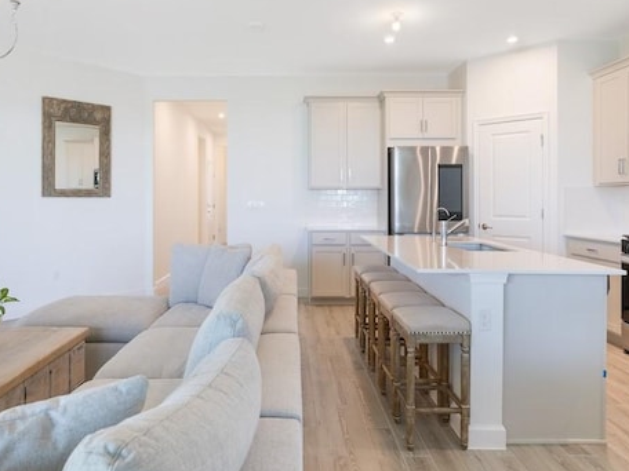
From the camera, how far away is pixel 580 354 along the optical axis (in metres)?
2.36

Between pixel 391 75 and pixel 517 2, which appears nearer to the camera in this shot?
pixel 517 2

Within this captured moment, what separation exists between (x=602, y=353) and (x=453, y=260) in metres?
0.86

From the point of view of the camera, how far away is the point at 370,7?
3.48m

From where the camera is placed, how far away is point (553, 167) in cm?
442

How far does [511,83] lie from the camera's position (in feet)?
15.2

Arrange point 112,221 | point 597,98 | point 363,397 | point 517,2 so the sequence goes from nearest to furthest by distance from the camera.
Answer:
point 363,397 < point 517,2 < point 597,98 < point 112,221

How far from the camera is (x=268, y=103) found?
5.32 metres

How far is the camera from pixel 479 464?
2208 millimetres

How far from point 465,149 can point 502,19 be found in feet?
4.71

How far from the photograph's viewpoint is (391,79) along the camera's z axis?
17.7 ft

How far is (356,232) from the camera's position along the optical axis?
5.13 meters

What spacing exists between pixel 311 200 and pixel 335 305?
133 cm

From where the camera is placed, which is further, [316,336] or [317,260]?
[317,260]

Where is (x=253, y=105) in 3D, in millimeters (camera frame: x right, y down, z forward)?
(-781, -1649, 5304)

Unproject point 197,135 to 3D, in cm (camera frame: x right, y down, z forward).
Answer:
(-227, -195, 817)

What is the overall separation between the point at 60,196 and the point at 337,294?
3337 millimetres

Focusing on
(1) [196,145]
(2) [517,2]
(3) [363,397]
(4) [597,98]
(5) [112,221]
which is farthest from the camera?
(1) [196,145]

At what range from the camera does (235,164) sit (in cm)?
534

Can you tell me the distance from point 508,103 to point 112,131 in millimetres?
4518

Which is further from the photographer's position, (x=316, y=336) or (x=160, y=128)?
(x=160, y=128)

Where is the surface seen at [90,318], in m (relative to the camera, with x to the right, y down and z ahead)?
(-1.45, 0.53, 2.78)

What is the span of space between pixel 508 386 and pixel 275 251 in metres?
1.58
